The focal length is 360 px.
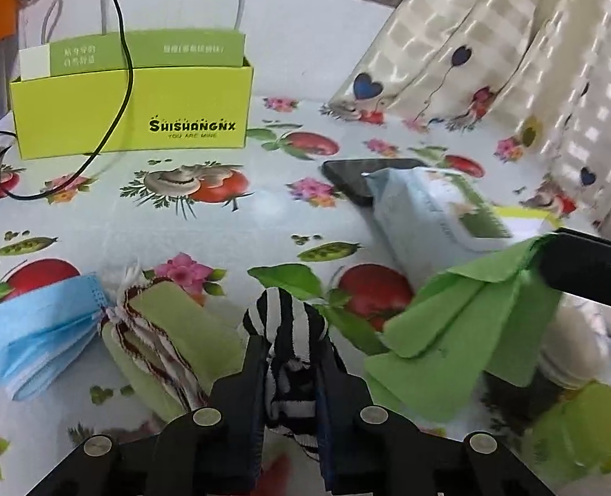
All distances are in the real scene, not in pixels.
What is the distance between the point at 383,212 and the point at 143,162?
0.243 meters

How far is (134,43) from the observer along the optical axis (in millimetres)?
278

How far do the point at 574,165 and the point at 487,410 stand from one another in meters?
0.800

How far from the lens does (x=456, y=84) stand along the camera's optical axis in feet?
1.739

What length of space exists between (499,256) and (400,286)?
0.510 ft

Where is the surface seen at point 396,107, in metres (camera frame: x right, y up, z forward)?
(0.158, 0.241, 0.566)

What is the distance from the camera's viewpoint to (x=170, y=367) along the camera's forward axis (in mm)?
142

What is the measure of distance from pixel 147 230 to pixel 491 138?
0.559m

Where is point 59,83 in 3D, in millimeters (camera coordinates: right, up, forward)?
(-244, 169, 268)

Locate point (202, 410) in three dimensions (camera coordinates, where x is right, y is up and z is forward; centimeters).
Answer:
(-2.4, -3.9, 7.7)

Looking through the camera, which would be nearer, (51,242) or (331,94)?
(51,242)

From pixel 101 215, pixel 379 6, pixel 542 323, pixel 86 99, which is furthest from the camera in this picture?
pixel 379 6

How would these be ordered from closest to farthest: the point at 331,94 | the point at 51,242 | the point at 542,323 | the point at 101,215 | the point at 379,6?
the point at 542,323
the point at 51,242
the point at 101,215
the point at 379,6
the point at 331,94

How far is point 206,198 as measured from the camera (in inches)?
12.00

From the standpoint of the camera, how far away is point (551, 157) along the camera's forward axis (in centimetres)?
70.3

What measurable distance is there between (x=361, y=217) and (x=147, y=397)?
0.241 metres

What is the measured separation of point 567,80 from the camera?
49.4cm

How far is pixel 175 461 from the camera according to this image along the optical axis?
59 millimetres

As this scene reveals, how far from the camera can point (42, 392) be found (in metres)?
0.145

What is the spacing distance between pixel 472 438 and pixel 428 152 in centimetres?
50.6

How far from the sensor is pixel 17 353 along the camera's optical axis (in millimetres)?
137

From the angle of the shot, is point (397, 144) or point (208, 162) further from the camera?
point (397, 144)

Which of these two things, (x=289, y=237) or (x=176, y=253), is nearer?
(x=176, y=253)
